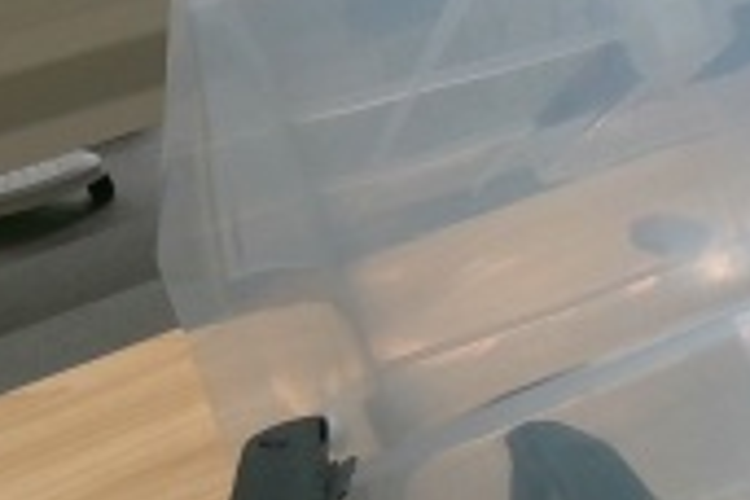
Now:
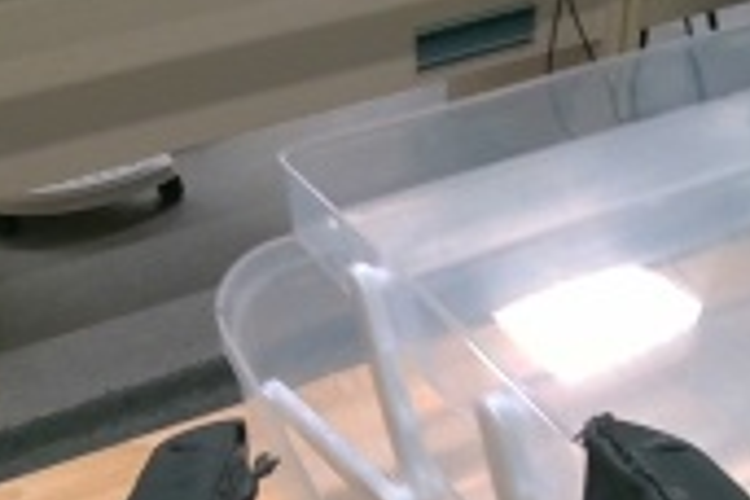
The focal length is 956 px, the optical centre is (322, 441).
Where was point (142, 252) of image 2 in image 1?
[75, 251]
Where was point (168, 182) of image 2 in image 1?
[97, 181]
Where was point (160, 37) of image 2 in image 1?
[69, 30]
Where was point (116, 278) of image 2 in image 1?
[49, 279]
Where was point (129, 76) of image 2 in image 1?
[41, 71]
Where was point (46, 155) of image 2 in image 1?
out of view
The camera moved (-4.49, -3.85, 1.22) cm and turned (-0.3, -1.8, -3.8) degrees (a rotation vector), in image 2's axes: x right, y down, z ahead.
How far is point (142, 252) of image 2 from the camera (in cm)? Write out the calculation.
Match in image 1: (75, 251)
Lens distortion: small
Without the rotation = (75, 251) rotated by (0.3, 1.8, 3.8) degrees = (120, 232)
Disparity in x = 120 - 142 = -22 px
Pixels from centre = 120 - 322 = -202 px
Depth = (focal length * move right - pixels from centre * move ahead) / disparity = (956 * (-4.49) - (-202) * 1.22) / (-22) = (-4292.44 - (-246.44)) / (-22) = -4046 / (-22) = 183.9 cm
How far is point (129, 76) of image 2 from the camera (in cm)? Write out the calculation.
Match in image 1: (41, 71)
Lens distortion: small
Without the rotation = (41, 71) rotated by (0.3, 1.8, 3.8) degrees = (98, 52)
Disparity in x = 98 - 129 = -31 px
Pixels from centre = 98 - 322 = -224 px
Depth = (focal length * move right - pixels from centre * move ahead) / disparity = (956 * (-4.49) - (-224) * 1.22) / (-31) = (-4292.44 - (-273.28)) / (-31) = -4019.16 / (-31) = 129.7 cm
